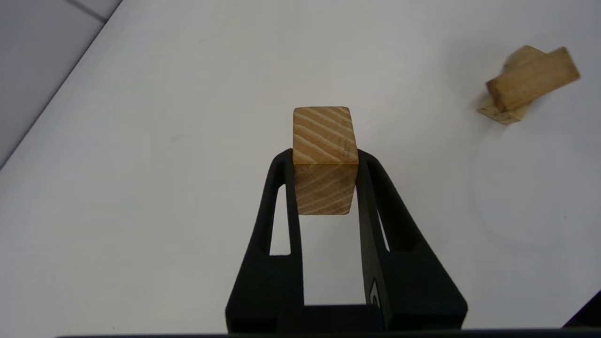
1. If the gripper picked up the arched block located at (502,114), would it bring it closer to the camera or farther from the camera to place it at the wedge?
closer
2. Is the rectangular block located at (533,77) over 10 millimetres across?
Yes
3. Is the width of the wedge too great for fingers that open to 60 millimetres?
No
